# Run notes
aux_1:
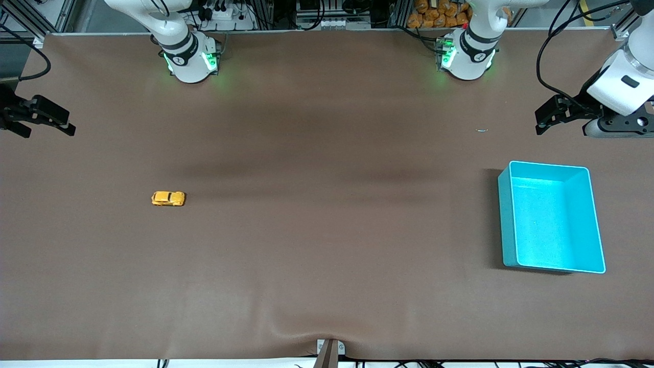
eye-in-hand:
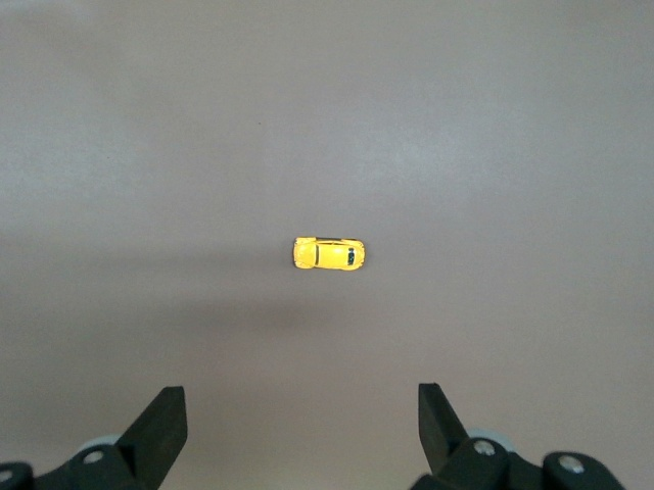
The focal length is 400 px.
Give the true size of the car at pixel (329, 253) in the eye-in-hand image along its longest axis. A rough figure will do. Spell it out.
Eleven centimetres
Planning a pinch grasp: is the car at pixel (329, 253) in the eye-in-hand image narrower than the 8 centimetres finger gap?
Yes
